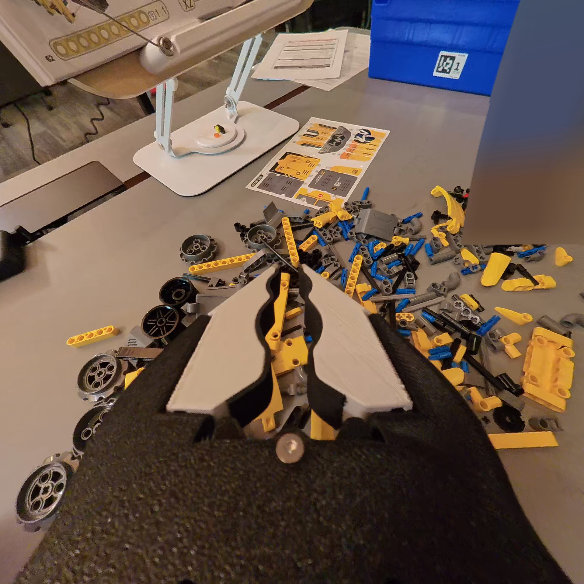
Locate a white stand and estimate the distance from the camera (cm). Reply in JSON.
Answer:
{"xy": [189, 170], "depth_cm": 34.2}

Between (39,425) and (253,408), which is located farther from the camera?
(39,425)

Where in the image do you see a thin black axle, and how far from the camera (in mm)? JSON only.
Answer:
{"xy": [277, 253], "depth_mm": 236}

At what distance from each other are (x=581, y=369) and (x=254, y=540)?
25.7cm

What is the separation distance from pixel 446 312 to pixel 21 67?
1.128 ft

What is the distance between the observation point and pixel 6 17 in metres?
0.146

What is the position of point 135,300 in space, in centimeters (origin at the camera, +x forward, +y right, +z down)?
(24.0, -15.3, 0.8)

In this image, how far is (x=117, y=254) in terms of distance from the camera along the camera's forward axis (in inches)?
10.81

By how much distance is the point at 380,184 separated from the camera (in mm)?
302

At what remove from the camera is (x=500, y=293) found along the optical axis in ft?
0.702

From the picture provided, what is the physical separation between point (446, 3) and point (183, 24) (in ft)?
1.231

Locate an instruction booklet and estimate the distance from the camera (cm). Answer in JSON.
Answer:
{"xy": [95, 31], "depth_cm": 17.1}

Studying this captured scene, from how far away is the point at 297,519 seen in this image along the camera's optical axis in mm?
42

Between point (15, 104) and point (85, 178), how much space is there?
3.568 m

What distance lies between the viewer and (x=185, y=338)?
0.276 feet

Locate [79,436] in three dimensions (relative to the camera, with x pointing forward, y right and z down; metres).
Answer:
(0.170, -0.148, 0.100)

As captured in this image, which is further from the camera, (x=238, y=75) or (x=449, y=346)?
(x=238, y=75)

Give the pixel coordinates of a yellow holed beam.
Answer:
(282, 293)

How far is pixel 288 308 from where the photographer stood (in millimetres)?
221

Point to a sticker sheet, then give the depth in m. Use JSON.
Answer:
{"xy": [319, 164], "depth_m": 0.333}

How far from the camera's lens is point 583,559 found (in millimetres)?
131

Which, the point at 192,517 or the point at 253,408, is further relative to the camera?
the point at 253,408
